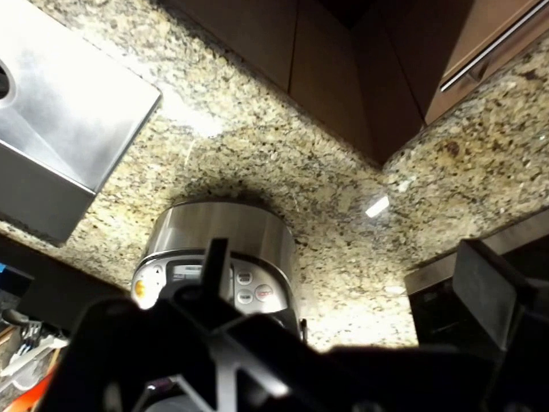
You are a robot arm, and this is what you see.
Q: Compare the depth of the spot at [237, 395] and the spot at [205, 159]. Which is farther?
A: Of the spot at [237, 395] and the spot at [205, 159], the camera is farther from the spot at [205, 159].
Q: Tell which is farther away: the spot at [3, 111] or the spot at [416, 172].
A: Of the spot at [3, 111] and the spot at [416, 172], the camera is farther from the spot at [3, 111].
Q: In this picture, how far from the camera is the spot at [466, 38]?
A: The estimated depth of the spot at [466, 38] from the camera is 65.1cm.
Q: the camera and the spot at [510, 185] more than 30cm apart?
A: yes
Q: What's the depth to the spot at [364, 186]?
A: From the lens, the spot at [364, 186] is about 61.0cm away.
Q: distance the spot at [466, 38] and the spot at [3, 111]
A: distance from the spot at [466, 38] to the spot at [3, 111] is roughly 74.8cm
